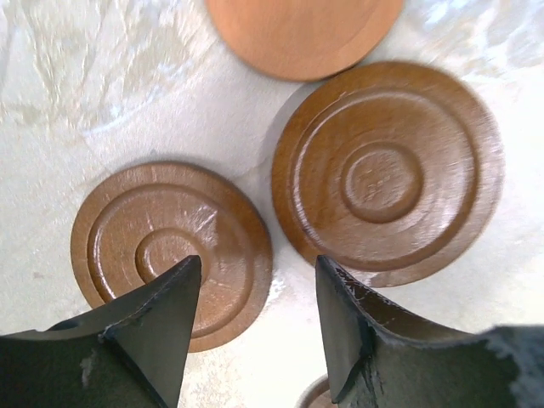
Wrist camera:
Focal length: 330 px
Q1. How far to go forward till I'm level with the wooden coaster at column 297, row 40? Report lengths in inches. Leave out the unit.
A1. 2.9

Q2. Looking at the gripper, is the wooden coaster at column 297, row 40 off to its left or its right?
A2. right

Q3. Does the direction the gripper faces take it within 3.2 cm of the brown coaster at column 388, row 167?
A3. no

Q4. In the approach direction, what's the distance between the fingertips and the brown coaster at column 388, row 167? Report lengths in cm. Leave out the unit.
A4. 4.0

